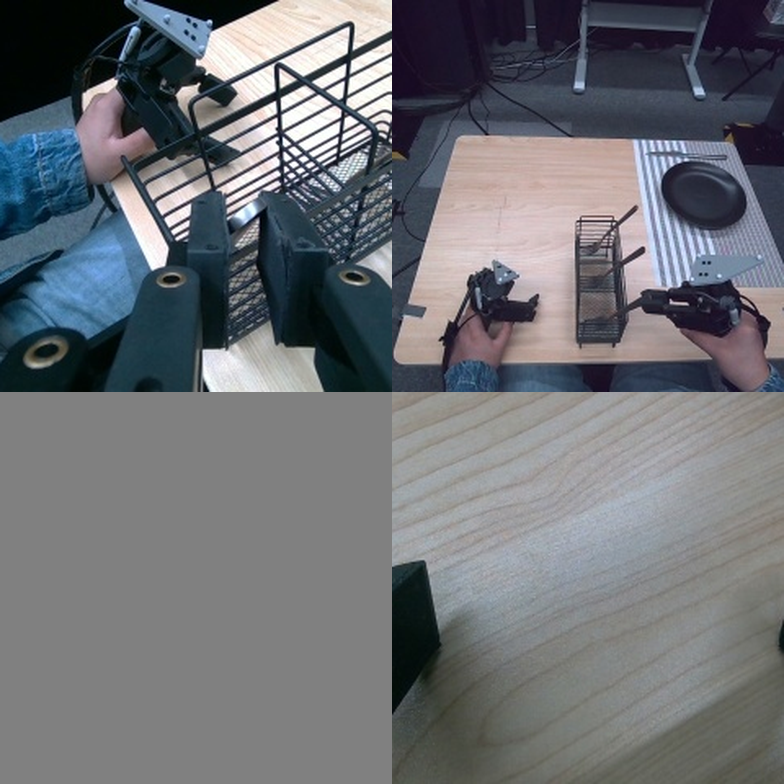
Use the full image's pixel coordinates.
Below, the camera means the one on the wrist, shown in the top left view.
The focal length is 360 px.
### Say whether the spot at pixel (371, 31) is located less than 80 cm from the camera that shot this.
yes

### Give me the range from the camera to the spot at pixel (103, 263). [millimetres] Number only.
379

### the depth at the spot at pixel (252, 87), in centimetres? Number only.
42.2

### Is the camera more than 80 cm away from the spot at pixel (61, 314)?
no

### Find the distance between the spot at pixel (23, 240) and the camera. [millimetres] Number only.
1262

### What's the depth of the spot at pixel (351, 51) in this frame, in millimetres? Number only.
210

